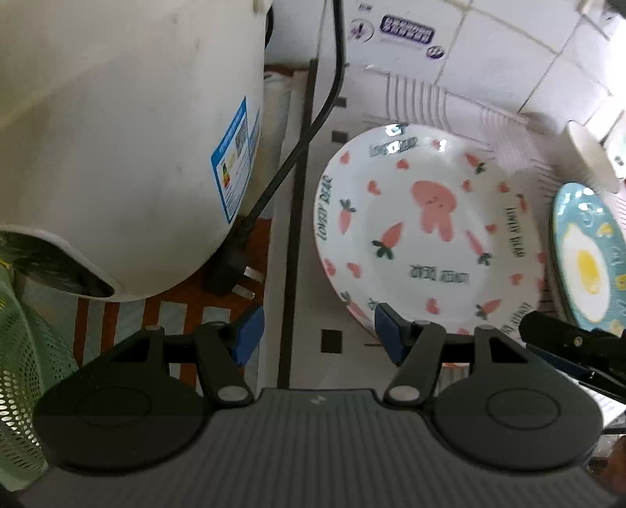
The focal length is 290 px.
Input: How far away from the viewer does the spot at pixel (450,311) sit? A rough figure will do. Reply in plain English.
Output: 8 inches.
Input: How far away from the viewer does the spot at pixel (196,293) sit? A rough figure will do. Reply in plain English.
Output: 8 inches.
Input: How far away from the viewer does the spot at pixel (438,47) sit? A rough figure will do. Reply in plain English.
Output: 11 inches.
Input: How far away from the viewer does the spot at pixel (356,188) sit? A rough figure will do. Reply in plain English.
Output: 9 inches.
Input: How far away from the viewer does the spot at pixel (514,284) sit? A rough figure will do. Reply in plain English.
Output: 8 inches.
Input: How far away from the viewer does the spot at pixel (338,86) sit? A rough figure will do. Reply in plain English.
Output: 7 inches.
